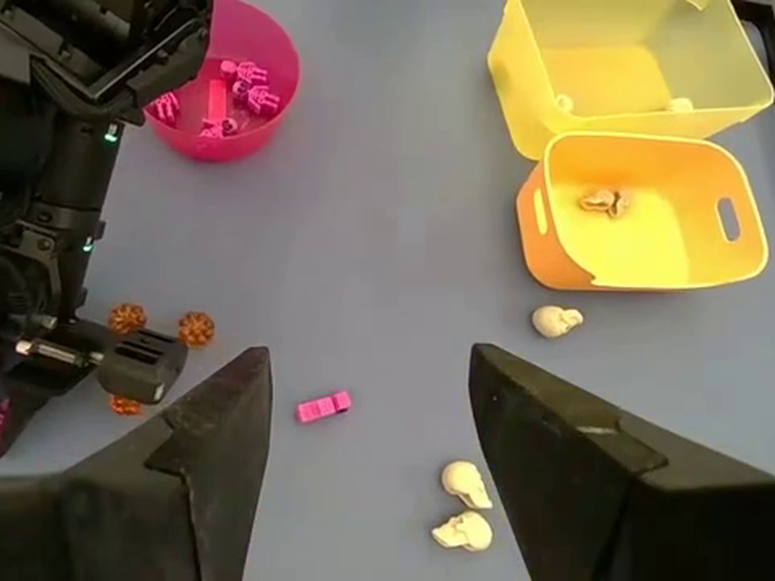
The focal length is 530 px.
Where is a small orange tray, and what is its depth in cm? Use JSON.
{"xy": [645, 210], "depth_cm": 41.2}
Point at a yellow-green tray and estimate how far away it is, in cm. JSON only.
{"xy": [620, 65], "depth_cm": 46.2}
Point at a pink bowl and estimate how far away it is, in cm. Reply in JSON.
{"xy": [222, 84], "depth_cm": 38.8}
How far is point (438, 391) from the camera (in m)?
0.345
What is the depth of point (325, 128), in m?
0.397
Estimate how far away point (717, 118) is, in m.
0.386
